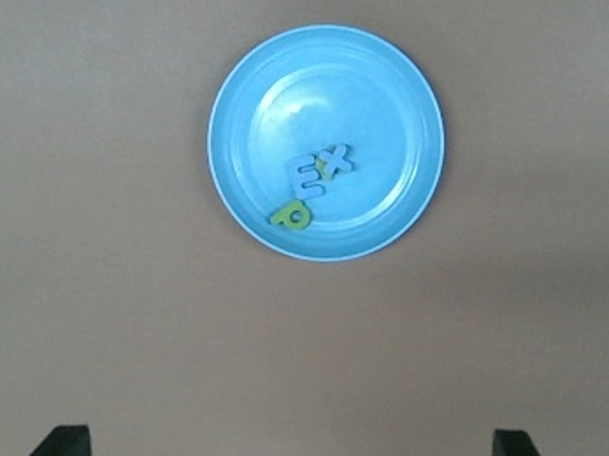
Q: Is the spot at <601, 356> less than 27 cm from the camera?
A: no
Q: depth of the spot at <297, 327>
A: 62.9 cm
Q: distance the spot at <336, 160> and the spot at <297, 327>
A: 15.8 cm
